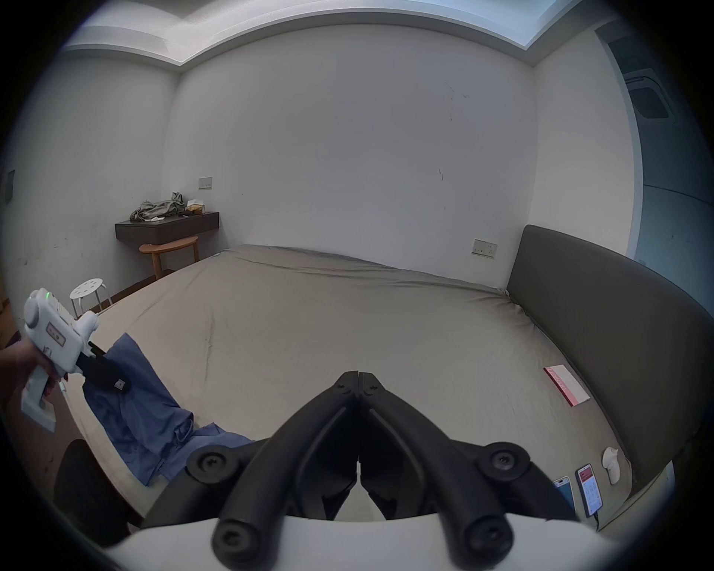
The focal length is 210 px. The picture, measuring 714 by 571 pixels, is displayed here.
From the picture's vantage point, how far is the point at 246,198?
135.9cm

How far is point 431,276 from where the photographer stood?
4.321 feet

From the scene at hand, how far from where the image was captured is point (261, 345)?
0.56 m

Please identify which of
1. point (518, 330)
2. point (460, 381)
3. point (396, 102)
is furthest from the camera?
point (396, 102)

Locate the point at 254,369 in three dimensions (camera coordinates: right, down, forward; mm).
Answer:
(-259, 212, 470)

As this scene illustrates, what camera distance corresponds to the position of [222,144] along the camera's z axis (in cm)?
120.8

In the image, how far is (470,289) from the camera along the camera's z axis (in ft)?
3.97

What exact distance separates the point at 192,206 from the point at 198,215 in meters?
0.13

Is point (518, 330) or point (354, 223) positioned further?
point (354, 223)

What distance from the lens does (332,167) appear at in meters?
1.20

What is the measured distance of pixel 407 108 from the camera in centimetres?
98.3

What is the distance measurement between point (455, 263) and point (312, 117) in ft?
4.47

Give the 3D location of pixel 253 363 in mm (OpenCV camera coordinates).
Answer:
(-268, 202, 487)

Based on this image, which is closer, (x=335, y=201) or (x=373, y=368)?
(x=373, y=368)

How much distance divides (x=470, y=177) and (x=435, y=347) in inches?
42.66

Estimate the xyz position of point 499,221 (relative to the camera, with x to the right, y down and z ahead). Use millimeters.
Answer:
(946, -428, 1152)

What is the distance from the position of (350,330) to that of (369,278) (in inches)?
19.47

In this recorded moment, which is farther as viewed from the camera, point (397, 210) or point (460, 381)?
point (397, 210)

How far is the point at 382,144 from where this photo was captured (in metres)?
1.10

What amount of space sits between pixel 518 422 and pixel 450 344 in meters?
0.36

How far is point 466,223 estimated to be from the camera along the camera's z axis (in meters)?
1.20

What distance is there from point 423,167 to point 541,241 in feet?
2.77

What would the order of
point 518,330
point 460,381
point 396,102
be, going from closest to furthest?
point 460,381, point 518,330, point 396,102
